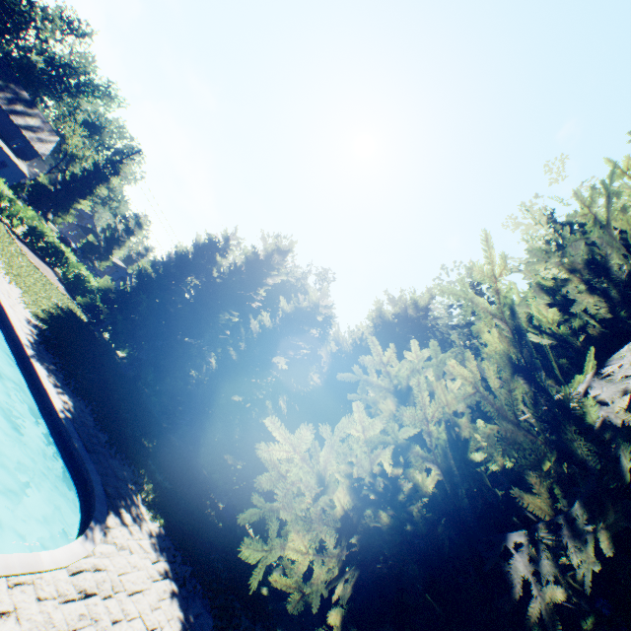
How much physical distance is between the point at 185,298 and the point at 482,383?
16925mm

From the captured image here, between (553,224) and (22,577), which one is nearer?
(22,577)

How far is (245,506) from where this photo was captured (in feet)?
39.6

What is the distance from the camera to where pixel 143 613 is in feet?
18.1

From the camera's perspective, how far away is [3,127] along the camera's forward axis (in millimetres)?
45375

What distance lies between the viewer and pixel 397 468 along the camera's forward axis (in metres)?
3.88

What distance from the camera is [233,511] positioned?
47.0ft

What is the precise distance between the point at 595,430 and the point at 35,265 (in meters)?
28.0

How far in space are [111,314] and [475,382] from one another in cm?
2298

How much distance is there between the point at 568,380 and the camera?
6.58 metres

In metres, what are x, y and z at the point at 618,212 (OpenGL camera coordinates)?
(5.67, 1.93, -5.90)

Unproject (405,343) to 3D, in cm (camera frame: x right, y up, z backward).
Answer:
(521, -162, -1822)

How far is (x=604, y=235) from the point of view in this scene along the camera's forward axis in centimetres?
633

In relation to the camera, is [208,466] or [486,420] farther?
[208,466]

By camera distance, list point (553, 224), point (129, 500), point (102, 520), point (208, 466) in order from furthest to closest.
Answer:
point (208, 466) > point (553, 224) > point (129, 500) > point (102, 520)

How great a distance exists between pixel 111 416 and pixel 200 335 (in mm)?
8823

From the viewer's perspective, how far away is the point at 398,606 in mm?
3936

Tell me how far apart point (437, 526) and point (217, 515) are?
12.5 m

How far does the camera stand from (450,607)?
3.55m

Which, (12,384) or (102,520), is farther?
(12,384)

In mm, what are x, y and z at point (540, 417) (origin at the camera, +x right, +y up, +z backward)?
(2385, -1080, -3340)

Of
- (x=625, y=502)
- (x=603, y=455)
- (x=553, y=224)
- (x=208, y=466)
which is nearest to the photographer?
(x=625, y=502)

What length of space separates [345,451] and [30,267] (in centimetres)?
2356
